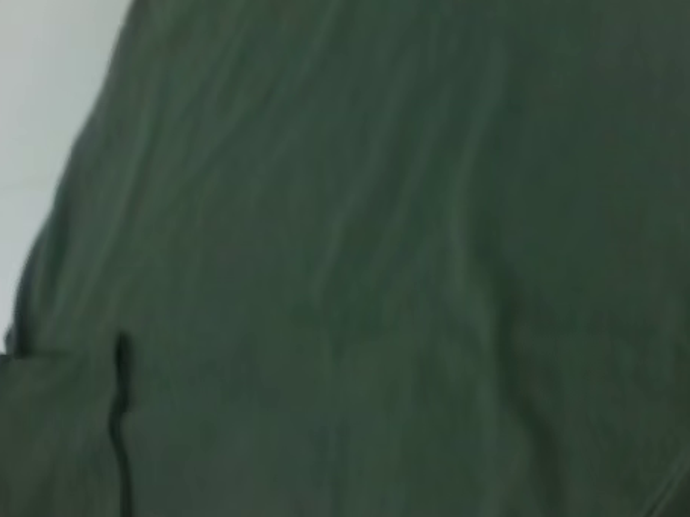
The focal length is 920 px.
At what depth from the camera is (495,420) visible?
320 millimetres

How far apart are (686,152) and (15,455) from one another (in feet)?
1.15

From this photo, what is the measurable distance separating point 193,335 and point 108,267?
9.3 centimetres

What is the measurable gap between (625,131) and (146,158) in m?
0.28

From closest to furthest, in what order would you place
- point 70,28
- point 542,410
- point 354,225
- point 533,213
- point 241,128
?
point 542,410 < point 533,213 < point 354,225 < point 241,128 < point 70,28

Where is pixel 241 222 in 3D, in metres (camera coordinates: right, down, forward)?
(-0.051, -0.018, 0.451)

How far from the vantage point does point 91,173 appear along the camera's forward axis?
55.3 cm

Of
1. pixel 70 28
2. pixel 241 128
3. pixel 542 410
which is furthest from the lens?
pixel 70 28

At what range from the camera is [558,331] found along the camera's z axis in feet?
1.06

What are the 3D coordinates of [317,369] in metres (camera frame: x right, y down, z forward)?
(-0.011, 0.046, 0.380)

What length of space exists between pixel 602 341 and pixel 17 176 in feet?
1.43

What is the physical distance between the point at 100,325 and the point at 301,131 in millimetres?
147

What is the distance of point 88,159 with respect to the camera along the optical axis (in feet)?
1.84

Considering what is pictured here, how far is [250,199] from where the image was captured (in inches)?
17.91

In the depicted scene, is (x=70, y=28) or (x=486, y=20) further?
(x=70, y=28)

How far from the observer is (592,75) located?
36.5cm

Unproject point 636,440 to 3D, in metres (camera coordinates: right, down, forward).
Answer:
(0.091, 0.057, 0.289)

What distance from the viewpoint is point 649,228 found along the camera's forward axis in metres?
0.32

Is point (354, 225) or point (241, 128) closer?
point (354, 225)

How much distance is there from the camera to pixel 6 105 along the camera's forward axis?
0.67m

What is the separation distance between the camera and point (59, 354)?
49.0 centimetres

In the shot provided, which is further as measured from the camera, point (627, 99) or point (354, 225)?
point (354, 225)

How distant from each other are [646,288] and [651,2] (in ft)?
0.40
